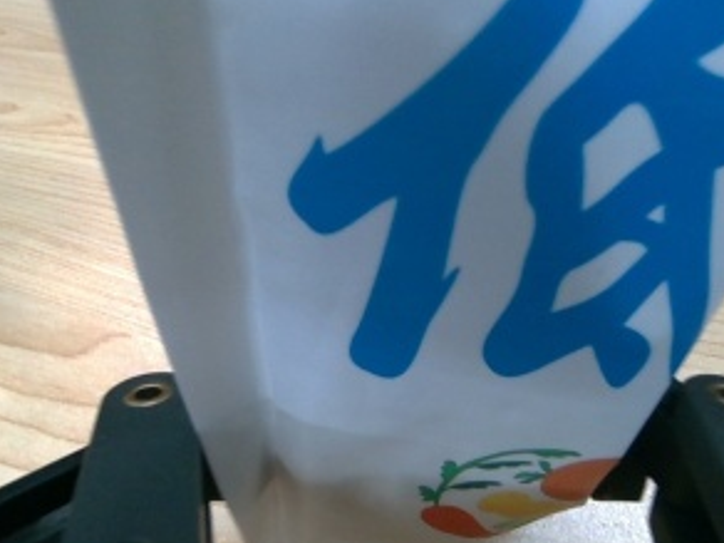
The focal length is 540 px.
Let me know the depth of point x=73, y=335. (Unit: m)
0.173 meters
From where this photo was taken, how far away is point x=1, y=326? (Unit: m)
0.177 meters
What's the range from the camera to point x=60, y=197? (Unit: m)
0.218 meters
What's the depth to point x=53, y=400? (Unit: m)
0.158 meters
Say how far point x=73, y=335 is from point x=53, y=400. (Unit: m)
0.023 meters
